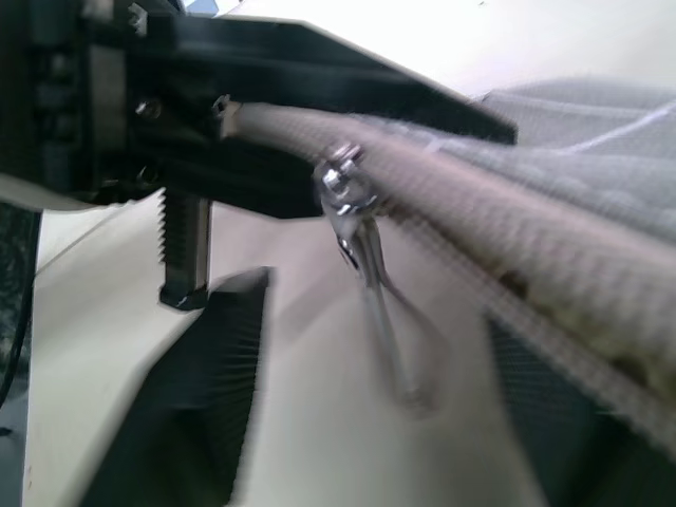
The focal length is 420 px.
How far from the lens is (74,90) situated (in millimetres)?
77

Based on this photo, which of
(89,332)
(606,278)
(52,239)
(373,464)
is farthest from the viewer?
(52,239)

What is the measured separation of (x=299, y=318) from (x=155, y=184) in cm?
5.2

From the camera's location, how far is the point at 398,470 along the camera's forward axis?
0.301ft

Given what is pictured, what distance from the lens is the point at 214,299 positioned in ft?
0.254

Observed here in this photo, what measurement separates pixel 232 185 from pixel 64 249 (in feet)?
0.742

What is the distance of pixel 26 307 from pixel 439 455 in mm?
241

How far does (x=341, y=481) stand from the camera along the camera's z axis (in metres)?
0.094

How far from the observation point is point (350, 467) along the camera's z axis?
0.095 m

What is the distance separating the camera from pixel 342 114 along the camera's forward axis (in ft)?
0.237

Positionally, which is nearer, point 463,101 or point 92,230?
point 463,101

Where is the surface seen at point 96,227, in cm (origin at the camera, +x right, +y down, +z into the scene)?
(-14.9, -1.6, 26.1)

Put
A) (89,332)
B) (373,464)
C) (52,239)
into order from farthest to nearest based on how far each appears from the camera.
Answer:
1. (52,239)
2. (89,332)
3. (373,464)

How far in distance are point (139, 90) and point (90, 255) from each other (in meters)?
0.193

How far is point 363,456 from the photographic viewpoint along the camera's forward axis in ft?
0.314

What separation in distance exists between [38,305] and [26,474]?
110 mm

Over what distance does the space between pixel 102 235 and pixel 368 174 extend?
0.771 ft

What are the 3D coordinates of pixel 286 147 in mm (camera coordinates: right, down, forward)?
(-8, -19, 74)

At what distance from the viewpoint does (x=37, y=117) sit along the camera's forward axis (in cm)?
7.9

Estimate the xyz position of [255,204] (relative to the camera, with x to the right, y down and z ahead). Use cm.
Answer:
(-1.6, -1.0, 8.8)

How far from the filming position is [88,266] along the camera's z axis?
0.234 m

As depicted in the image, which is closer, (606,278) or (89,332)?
(606,278)
